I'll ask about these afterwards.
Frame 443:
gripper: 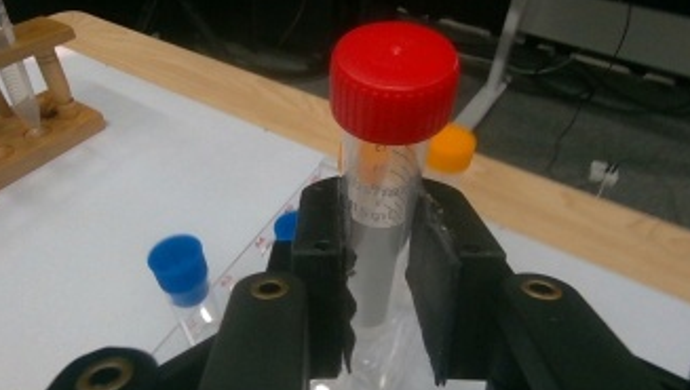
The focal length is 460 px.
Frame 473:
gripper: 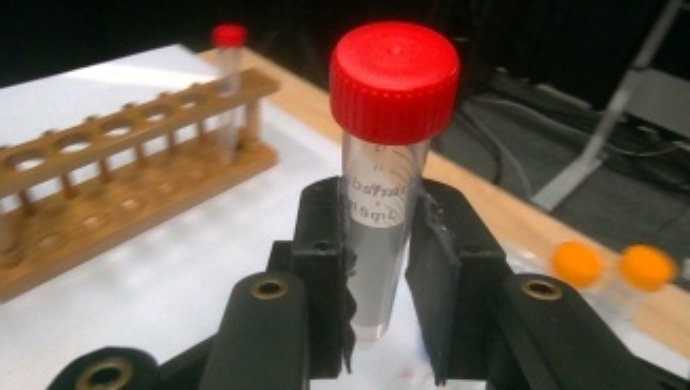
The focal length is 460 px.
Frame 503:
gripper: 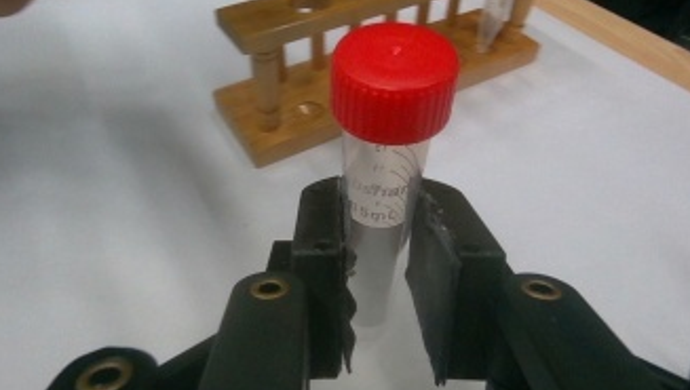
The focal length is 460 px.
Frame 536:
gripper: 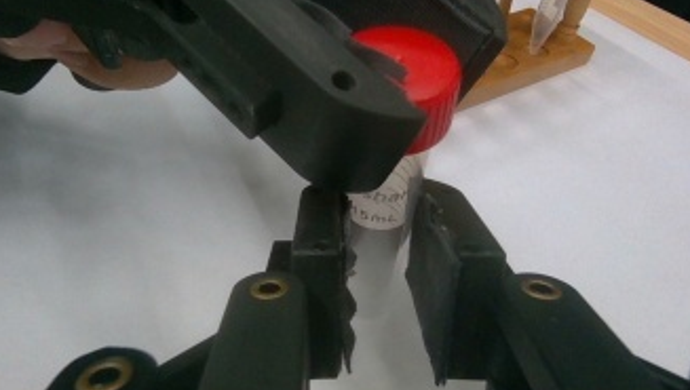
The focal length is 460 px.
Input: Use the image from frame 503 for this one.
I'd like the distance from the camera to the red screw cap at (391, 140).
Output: It's 2.4 in away.
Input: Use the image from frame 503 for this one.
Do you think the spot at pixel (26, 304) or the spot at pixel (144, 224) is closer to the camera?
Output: It's the spot at pixel (26, 304).
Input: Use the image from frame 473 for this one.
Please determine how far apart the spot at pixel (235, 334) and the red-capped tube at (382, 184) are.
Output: It's about 1.3 in.
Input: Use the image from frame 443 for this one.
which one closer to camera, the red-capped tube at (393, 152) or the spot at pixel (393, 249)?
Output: The closer one is the red-capped tube at (393, 152).
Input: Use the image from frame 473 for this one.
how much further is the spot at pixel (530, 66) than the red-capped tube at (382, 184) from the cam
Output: Just about 78.7 in.
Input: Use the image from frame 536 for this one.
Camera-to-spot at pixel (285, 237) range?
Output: That's 9.5 in.
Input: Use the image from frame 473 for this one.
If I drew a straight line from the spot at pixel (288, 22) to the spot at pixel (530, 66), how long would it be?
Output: That's roughly 45.2 in.
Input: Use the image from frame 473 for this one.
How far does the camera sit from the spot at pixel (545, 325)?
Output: The camera is 2.4 in from the spot at pixel (545, 325).
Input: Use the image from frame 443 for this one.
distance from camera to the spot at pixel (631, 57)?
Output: Estimated at 55.2 in.
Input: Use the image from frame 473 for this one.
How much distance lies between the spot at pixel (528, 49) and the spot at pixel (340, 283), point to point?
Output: It's about 87.3 in.
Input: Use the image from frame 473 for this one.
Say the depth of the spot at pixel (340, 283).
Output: Approximately 3.0 in.
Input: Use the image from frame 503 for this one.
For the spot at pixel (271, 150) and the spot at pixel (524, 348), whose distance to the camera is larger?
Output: It's the spot at pixel (271, 150).
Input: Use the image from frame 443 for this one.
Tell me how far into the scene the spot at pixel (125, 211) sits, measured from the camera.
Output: Close to 12.1 in.
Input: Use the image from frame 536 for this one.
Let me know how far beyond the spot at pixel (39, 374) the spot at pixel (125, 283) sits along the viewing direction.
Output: I'd say 1.2 in.
